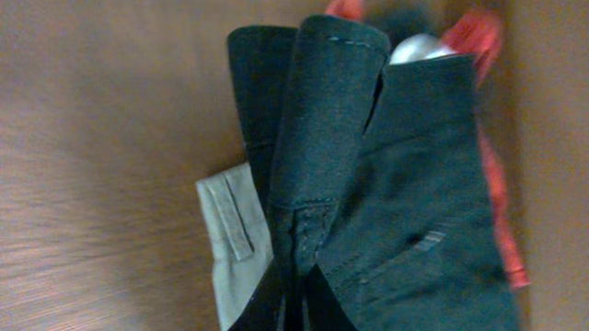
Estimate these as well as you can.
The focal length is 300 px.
Find the distance between the surface at (187, 82) and the camera. Tell me briefly. Answer: I'd estimate 7.3in.
Can you tell me whether the surface at (40, 39) or the surface at (437, 191) is closer to the camera? Tell me briefly. Answer: The closer one is the surface at (40, 39).
How distant is the surface at (28, 298) from the surface at (243, 23)? Tell me briefly. Answer: Straight line: 7.9in.
How far into the scene is the surface at (17, 209), counting from the camera? Tell me briefly. Answer: Somewhere near 5.8in.
When you look at this photo, can you tell me which of the two, the surface at (243, 23) or the surface at (28, 298), is positioned farther away from the camera that took it? Tell me briefly. Answer: The surface at (243, 23) is the more distant one.
Measure the straight-line distance from the surface at (17, 209) to the surface at (437, 191). Tell me briefly. Answer: 10.3in
So how far away from us is the surface at (173, 231) in this picture? Tell me briefly. Answer: The surface at (173, 231) sits about 7.1in away.
Estimate the true distance between the surface at (173, 231) and the surface at (40, 39). Tell me briefly. Answer: roughly 4.8in
